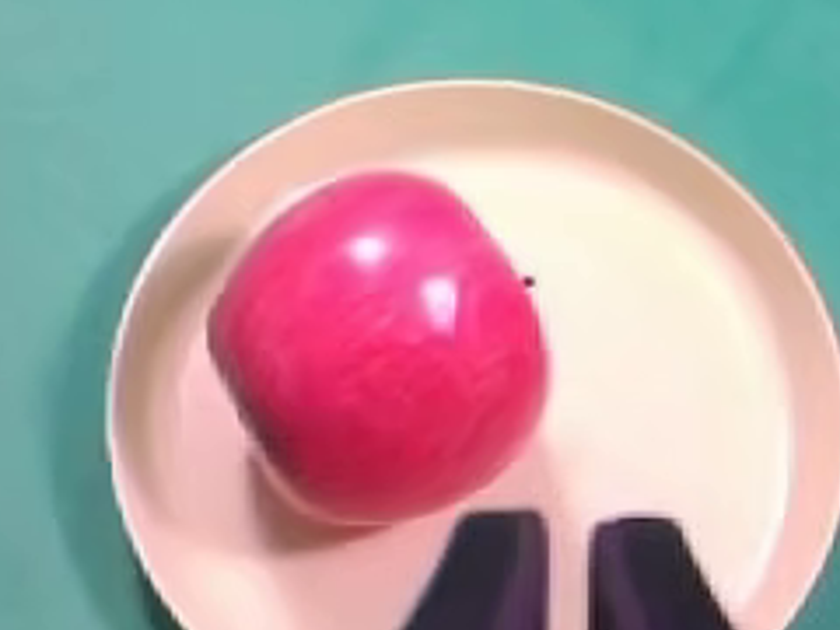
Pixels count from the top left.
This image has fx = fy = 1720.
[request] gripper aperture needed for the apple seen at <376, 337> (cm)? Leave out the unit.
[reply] 6.6
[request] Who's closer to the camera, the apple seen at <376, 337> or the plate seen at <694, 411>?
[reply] apple
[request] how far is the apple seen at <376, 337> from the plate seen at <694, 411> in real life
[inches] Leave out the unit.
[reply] 4.7
